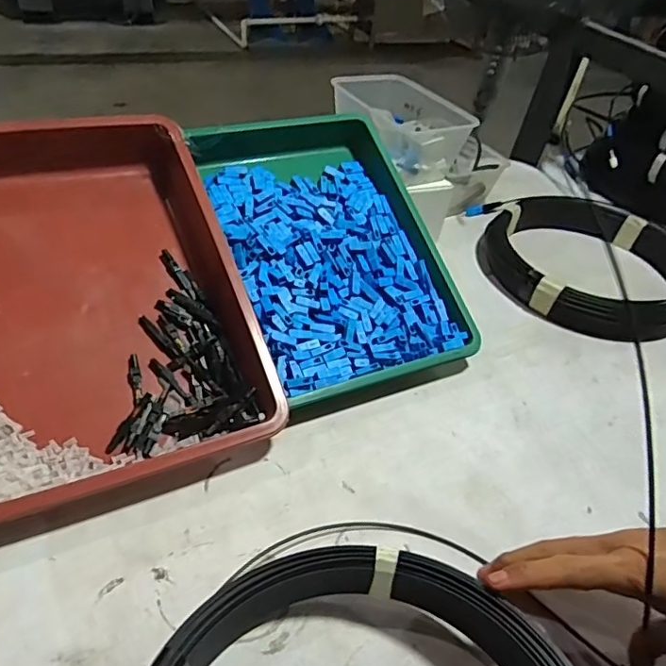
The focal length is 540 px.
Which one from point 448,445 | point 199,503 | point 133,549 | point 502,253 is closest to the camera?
point 133,549

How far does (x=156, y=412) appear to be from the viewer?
452mm

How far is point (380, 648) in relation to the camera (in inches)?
13.53

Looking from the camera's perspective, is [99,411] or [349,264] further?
[349,264]

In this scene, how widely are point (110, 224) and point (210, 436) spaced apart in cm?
23.6

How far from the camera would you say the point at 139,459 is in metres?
0.43

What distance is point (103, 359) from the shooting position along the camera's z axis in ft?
1.54

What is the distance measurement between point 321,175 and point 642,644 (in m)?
0.53

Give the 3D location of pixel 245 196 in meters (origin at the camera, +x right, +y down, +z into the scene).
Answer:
(-0.095, -0.140, 0.585)

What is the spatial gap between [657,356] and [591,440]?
0.17 m

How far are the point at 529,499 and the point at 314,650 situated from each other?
226 millimetres

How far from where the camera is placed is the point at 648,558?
314 mm

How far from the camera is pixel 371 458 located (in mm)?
466

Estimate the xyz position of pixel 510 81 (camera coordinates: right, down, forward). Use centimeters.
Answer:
(43.8, -61.5, 144.4)

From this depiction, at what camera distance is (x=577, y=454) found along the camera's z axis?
0.50 m

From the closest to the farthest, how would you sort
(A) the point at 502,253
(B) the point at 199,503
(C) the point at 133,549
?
(C) the point at 133,549 → (B) the point at 199,503 → (A) the point at 502,253

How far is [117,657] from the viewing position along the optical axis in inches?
12.50

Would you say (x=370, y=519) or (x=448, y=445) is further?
(x=448, y=445)

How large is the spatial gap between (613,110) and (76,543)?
3.193 feet

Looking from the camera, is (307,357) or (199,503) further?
(307,357)

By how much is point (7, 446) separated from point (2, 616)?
13.0 cm

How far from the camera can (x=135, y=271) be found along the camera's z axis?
51.2cm

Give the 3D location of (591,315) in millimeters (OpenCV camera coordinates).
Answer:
(293, -15, 634)
